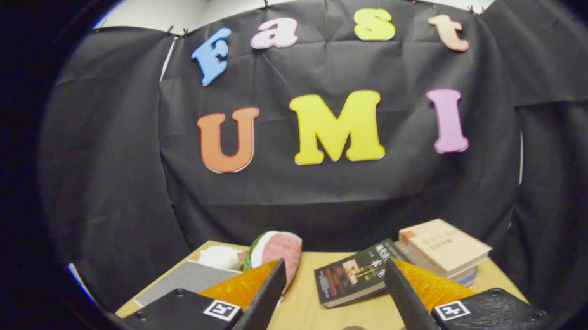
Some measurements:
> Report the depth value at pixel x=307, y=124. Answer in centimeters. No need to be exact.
82 cm
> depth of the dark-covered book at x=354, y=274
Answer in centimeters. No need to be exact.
45 cm
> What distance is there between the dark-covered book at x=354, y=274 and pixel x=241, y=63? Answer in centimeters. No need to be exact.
110 cm
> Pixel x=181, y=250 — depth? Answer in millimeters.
969 mm
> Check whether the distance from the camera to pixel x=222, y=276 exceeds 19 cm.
yes
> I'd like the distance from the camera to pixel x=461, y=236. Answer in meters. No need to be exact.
0.40 m
